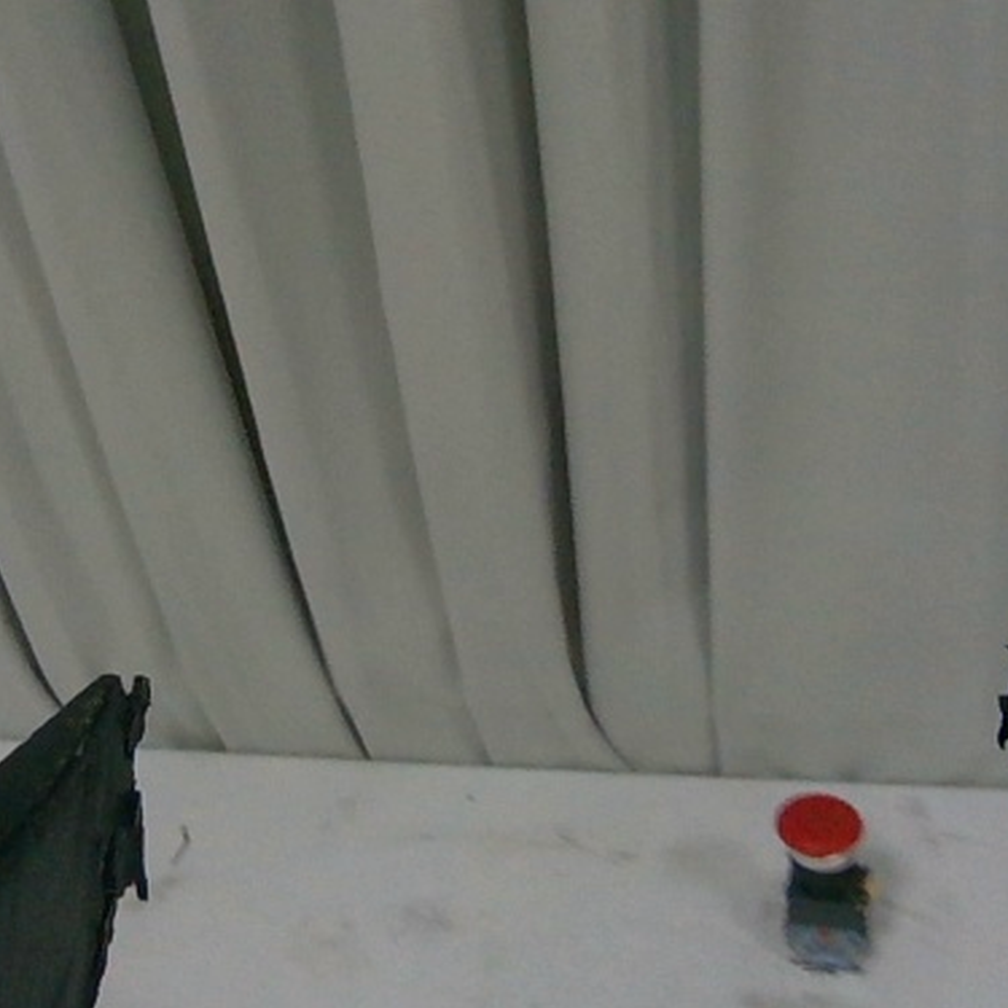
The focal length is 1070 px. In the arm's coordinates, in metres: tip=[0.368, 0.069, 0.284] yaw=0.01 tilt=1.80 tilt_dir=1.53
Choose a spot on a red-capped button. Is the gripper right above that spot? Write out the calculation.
Red-capped button: pixel (821, 829)
Where the gripper would land: below the image
Gap right in the image ≈ 0.118 m
Gap up in the image ≈ 0.319 m
Image right, in the arm's axes = (cos(yaw), sin(yaw)) = (cos(0.01), sin(0.01)) = (1.000, 0.010)
Image up, in the arm's axes = (-sin(yaw), cos(yaw)) = (-0.010, 1.000)
Move = gap right * image right + gap up * image up = 0.118 * (1.000, 0.010) + 0.319 * (-0.010, 1.000) = (0.115, 0.320) m
Target = tip + move = (0.368, 0.069) + (0.115, 0.320) = (0.483, 0.389) m
Length of the move = sqrt(0.115^2 + 0.320^2) = 0.340 m
Lined up (within 0.02 m)? 0.340 >= 0.02, so no
